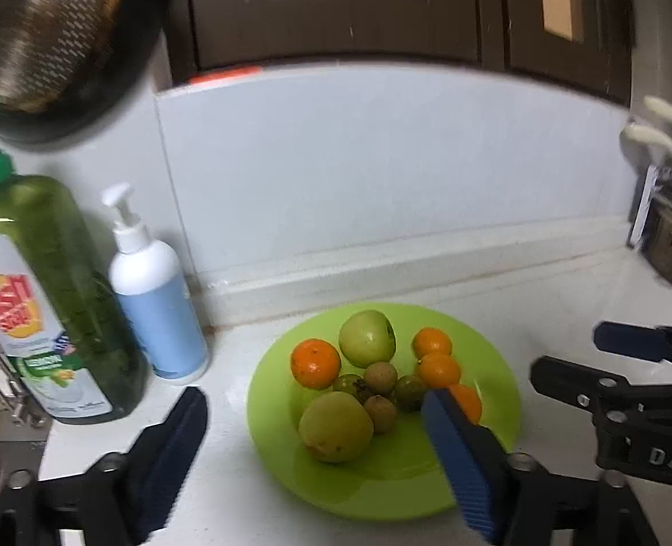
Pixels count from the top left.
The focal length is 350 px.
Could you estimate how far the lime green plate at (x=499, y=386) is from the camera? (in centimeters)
Estimated at 25.9cm.

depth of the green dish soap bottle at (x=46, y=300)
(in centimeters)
Looks like 18.2cm.

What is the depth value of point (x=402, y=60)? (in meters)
0.347m, roughly.

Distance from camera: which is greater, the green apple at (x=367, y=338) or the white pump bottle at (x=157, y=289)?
The green apple is further away.

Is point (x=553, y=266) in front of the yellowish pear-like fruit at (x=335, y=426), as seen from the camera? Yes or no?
no

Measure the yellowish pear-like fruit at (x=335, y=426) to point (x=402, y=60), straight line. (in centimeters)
My estimate is 37.7cm.

